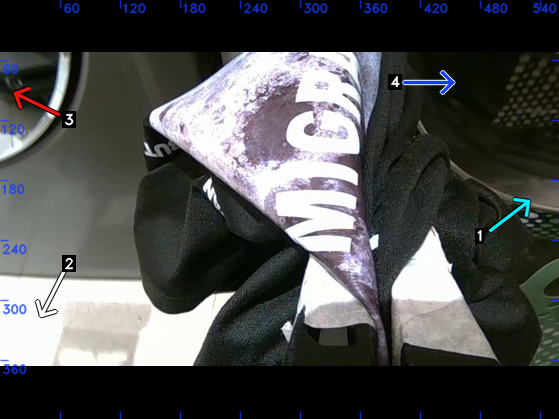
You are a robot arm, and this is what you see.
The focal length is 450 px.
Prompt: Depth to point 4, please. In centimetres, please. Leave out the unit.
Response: 33.5

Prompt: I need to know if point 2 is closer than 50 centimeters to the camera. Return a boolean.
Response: false

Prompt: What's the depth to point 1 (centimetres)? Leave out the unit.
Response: 41.7

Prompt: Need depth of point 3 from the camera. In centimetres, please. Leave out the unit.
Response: 43.7

